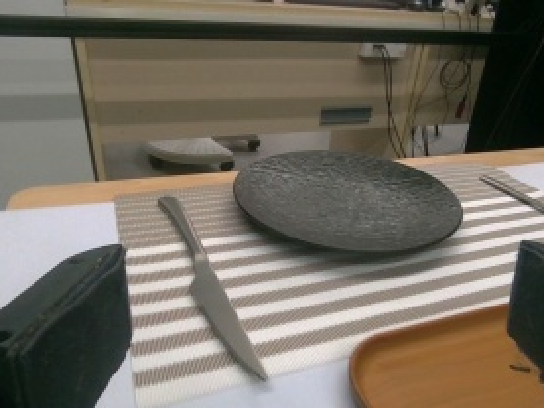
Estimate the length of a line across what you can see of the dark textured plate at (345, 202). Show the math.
True size ≈ 20.1 cm
Edges: (233, 189), (462, 212)
Apparent size = √((462 - 233)² + (212 - 189)²) = 230 px
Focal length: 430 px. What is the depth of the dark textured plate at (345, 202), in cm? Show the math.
Depth = focal length · true size / apparent size = 430 · 20.1 / 230 = 37.6 cm
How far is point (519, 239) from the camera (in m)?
0.382
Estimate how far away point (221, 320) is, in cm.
26.6
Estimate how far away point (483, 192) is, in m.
0.471
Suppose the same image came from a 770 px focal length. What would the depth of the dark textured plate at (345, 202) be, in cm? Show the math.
Depth = focal length · true size / apparent size = 770 · 20.1 / 230 = 67.3 cm
